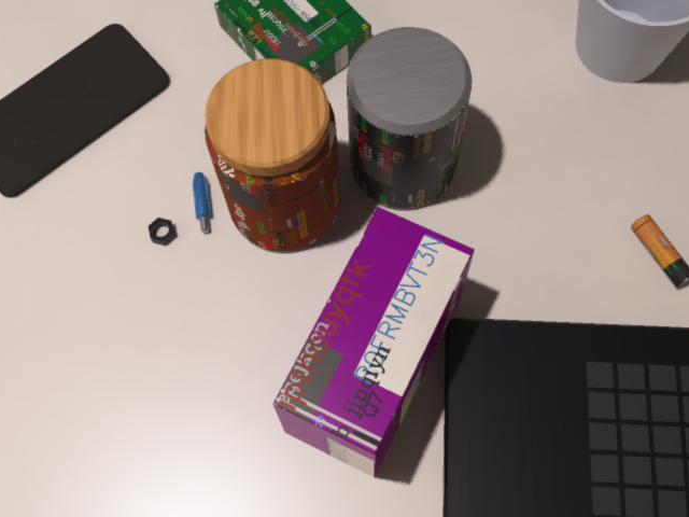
Tell which is farther away: point (437, 353) or the box seen at (374, 340).
point (437, 353)
Compute the norm of the vector from the can seen at (406, 115) to point (326, 298).
roughly 141 mm
Nearer to camera: point (371, 415), or point (162, 330)?
point (371, 415)
How much distance separates the camera from point (296, 429)?
roughly 543 mm
How far does the can seen at (406, 115) lie from the point of view of this shot?
roughly 535 mm
How far apart are the box seen at (374, 340) and the battery seen at (662, 250) in real space, point to point?
roughly 215 mm
Estimate the distance between the camera and the battery seen at (662, 250).
roughly 603 mm
Which of point (380, 106) or point (36, 117) is the shorter distance from the camera?
point (380, 106)
